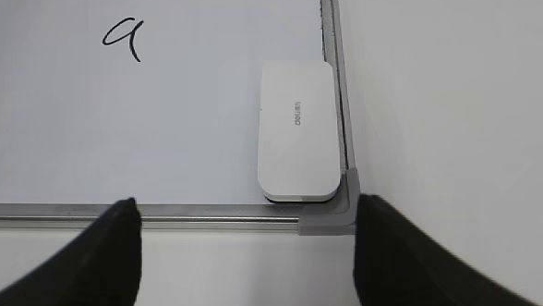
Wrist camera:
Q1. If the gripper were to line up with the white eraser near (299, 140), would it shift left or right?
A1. Right

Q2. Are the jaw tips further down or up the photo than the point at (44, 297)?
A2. Up

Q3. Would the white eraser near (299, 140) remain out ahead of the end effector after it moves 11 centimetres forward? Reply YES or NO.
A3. YES

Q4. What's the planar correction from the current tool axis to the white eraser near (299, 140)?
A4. 4.5 centimetres to the right; 7.4 centimetres down

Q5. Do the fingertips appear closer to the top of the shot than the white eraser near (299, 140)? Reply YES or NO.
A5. NO

